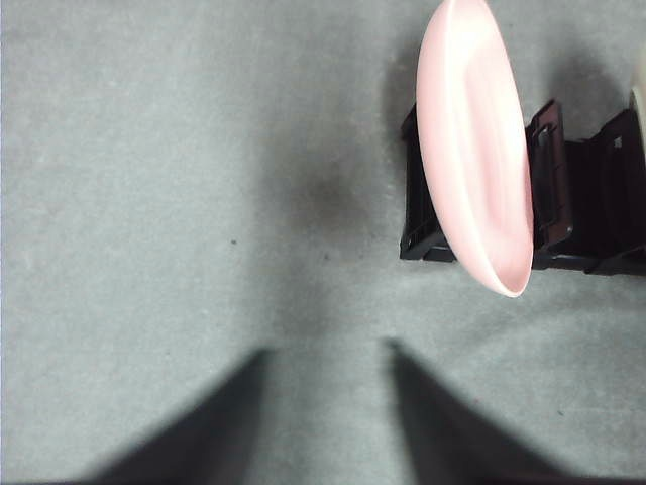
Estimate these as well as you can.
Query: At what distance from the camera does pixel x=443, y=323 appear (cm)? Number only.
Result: 36.3
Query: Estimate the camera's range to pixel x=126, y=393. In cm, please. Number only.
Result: 31.8
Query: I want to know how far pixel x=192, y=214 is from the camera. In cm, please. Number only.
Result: 35.9
